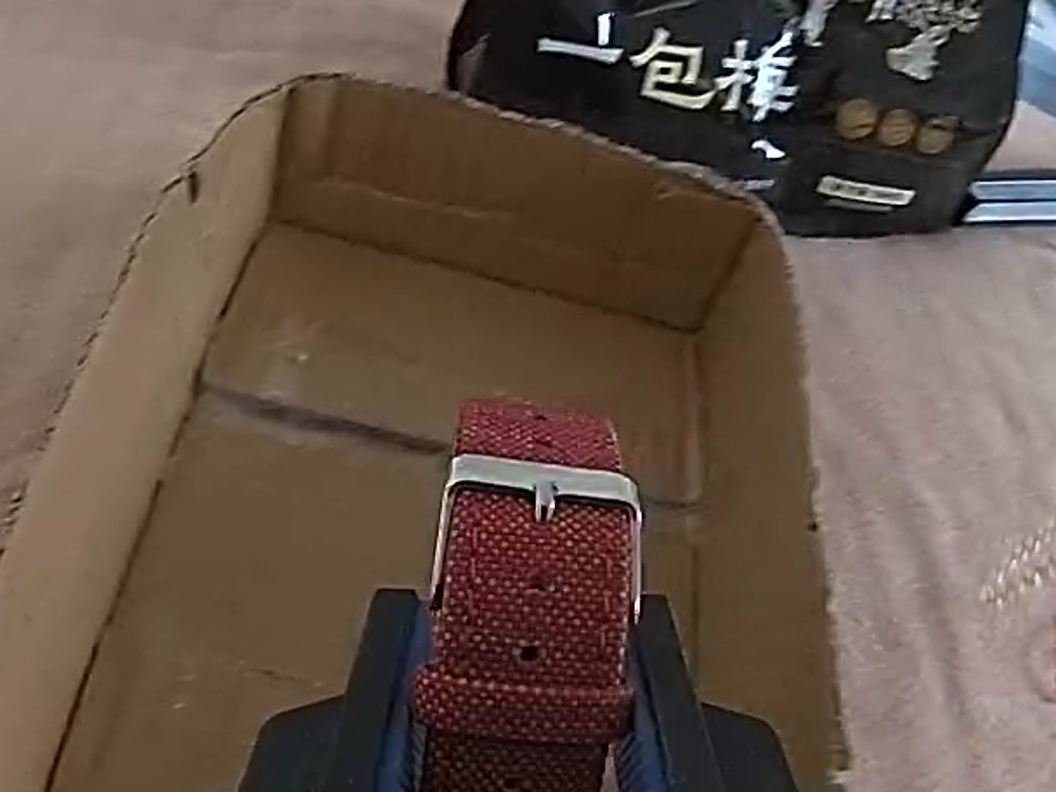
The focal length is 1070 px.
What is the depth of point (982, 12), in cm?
40.6
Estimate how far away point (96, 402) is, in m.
0.232
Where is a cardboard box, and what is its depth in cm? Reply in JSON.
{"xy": [368, 257], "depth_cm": 35.2}
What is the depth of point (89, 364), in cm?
22.8
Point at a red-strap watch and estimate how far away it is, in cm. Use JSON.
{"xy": [522, 695], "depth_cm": 9.6}
